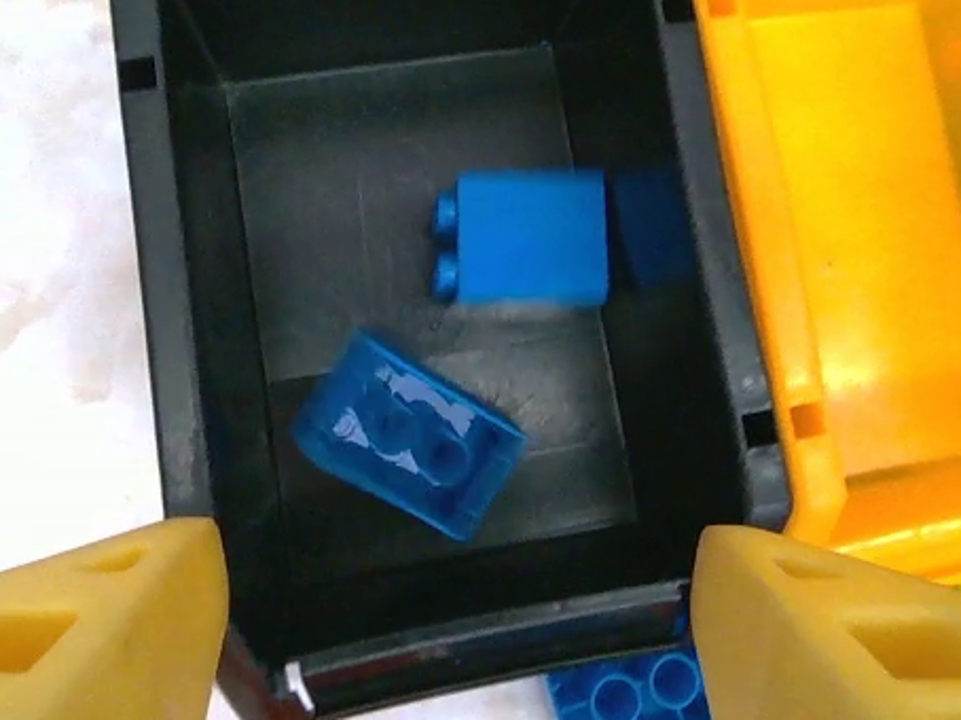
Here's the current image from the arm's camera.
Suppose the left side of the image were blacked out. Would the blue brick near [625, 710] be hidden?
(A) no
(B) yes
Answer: A
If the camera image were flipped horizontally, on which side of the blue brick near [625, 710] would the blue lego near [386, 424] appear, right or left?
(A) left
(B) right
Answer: B
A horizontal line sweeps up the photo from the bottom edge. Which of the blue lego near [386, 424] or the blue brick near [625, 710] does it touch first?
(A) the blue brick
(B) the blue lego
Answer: A
